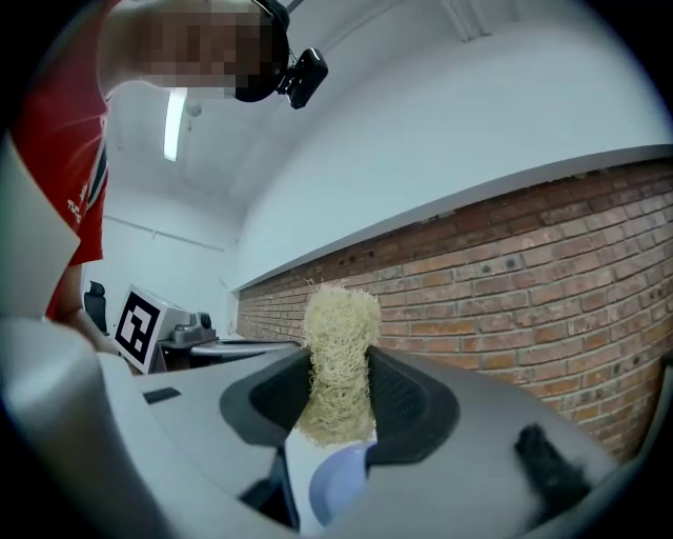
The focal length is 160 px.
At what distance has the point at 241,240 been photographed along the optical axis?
2.510 m

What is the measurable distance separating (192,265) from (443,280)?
315.3cm

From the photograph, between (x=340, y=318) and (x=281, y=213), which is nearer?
(x=340, y=318)

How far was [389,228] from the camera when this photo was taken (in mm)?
654

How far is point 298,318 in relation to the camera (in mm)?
1078

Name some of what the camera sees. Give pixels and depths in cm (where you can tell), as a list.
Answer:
- plate (337, 482)
- sponge (339, 363): 9.6 cm

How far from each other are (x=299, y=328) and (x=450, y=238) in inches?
40.13

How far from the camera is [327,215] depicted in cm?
85.8

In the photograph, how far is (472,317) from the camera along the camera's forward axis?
1.379ft

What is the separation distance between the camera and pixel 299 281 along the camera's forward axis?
117.2cm

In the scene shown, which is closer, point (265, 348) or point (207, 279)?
point (265, 348)

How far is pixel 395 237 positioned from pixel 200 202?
3407 mm

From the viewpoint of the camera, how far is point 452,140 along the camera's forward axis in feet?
1.410

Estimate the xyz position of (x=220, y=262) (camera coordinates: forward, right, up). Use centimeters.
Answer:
(239.7, -206.2, 10.0)

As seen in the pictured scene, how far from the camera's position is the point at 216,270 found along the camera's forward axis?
2326 millimetres

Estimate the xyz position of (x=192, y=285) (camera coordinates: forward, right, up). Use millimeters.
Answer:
(1998, -2316, -277)

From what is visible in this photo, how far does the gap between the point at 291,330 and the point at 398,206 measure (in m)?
1.048

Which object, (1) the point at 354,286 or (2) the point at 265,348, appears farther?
(1) the point at 354,286
